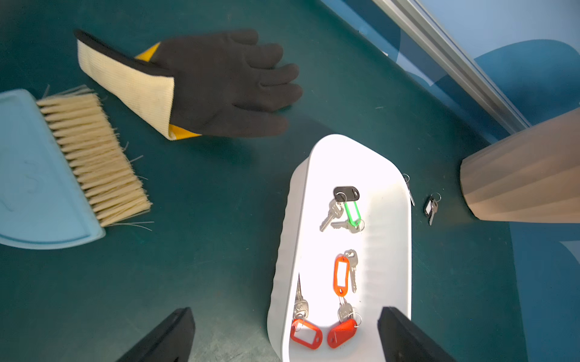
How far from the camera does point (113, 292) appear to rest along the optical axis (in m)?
0.165

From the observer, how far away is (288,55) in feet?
0.942

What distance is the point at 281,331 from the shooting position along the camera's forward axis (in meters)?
0.164

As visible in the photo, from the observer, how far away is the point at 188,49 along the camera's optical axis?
0.201 metres

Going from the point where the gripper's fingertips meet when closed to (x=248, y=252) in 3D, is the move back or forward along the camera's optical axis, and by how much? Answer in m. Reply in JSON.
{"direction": "forward", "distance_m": 0.124}

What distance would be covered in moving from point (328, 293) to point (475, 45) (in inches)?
19.53

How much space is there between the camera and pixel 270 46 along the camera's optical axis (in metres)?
0.248

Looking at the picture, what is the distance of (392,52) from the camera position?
1.306 ft

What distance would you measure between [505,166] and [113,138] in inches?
24.25

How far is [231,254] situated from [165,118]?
13.7 cm

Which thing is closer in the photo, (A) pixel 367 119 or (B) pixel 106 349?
(B) pixel 106 349

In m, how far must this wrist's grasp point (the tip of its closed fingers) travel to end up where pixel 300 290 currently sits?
0.152

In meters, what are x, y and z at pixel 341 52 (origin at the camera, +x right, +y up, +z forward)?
(0.092, 0.221, 0.341)

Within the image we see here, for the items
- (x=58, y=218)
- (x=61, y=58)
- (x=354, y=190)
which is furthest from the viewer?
(x=354, y=190)

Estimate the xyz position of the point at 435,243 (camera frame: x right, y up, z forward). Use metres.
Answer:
(0.279, -0.089, 0.379)

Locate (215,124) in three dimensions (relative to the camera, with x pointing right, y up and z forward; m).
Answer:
(-0.068, 0.061, 0.193)

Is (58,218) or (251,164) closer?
(58,218)

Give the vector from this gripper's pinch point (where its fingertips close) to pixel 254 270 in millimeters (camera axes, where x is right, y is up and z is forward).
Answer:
(-35, -29, 124)

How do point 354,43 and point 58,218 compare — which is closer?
point 58,218

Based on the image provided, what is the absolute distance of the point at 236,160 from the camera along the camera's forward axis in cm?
23.0

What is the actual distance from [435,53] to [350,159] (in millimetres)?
282

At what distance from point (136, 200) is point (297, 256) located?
0.485 ft

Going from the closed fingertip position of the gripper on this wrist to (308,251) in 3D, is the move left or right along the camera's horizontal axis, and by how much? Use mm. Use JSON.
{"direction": "right", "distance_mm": 27}

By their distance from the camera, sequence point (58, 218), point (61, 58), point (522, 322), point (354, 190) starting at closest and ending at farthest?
point (58, 218) → point (61, 58) → point (354, 190) → point (522, 322)

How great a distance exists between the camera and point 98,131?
174 millimetres

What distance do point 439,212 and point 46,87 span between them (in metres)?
0.565

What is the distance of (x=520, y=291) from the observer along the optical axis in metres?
0.508
